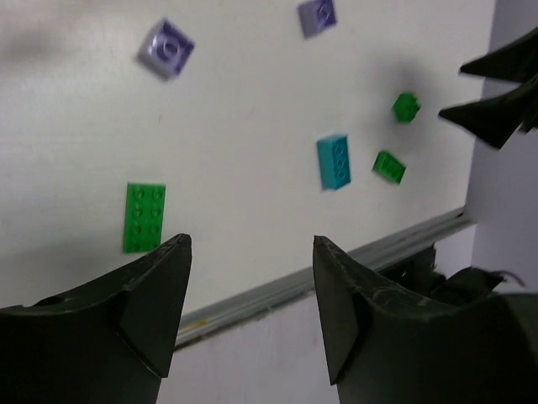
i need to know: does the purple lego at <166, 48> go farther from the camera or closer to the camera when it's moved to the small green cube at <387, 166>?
Farther

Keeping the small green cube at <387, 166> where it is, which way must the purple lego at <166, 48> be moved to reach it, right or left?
Right

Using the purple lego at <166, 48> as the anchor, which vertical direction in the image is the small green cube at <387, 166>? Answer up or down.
Down

